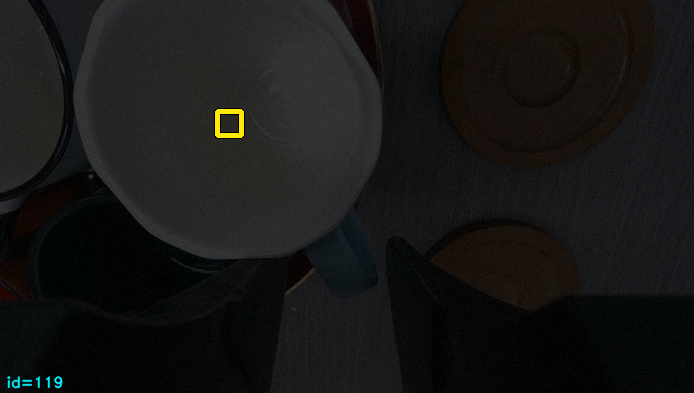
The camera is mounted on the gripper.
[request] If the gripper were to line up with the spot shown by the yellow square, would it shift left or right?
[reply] From what I can see, left.
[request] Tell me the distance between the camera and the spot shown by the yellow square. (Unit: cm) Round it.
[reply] Somewhere near 9cm.
